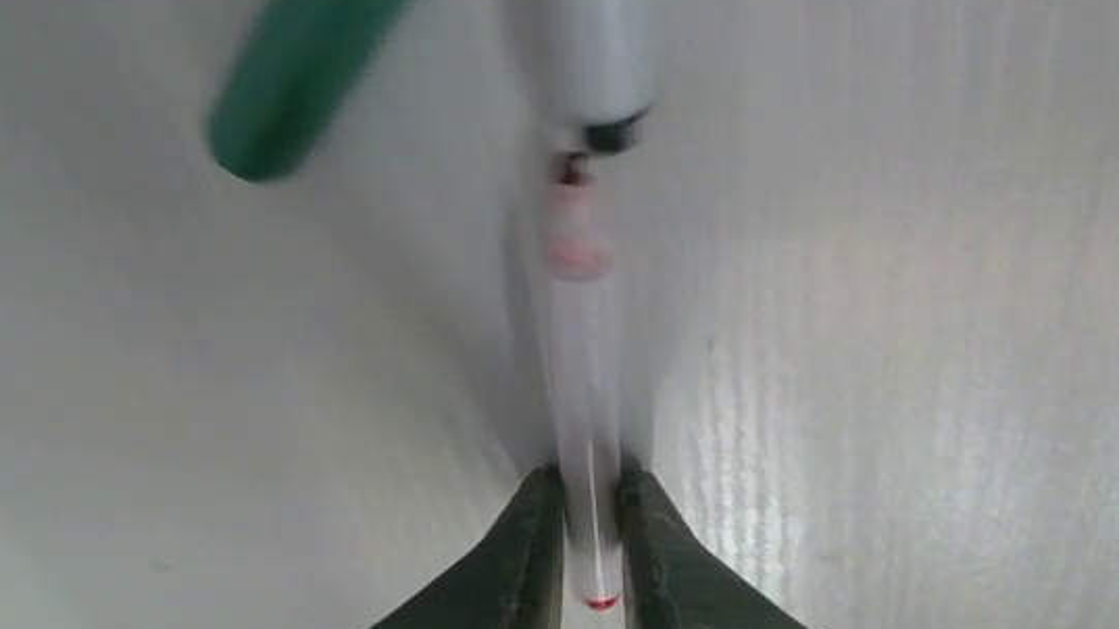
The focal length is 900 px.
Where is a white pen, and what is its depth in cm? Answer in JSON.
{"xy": [576, 232], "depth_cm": 11.5}
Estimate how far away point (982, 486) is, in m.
0.148
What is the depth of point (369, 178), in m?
0.113
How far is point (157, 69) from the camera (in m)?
0.105
